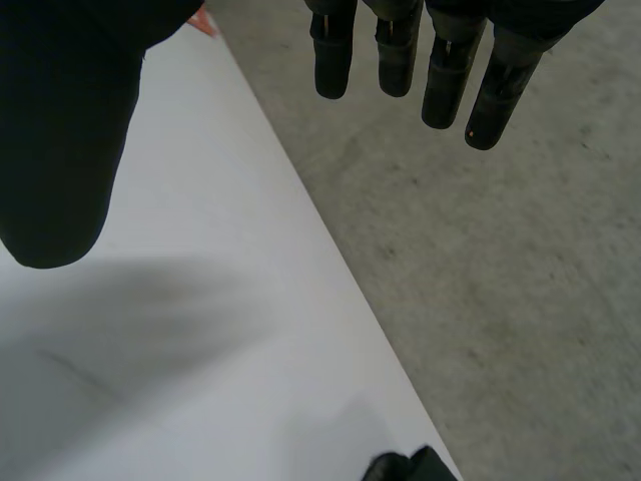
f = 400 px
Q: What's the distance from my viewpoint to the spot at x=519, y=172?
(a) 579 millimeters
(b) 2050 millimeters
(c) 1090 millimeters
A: a
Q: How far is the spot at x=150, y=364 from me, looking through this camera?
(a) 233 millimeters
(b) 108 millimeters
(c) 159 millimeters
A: a
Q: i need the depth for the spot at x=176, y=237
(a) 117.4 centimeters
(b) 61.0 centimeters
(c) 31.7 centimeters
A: c
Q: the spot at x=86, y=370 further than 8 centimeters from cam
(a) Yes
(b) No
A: a
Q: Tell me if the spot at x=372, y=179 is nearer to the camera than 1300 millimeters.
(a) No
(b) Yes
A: b
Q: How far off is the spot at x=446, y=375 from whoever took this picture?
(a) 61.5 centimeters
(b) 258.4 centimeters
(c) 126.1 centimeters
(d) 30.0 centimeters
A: a
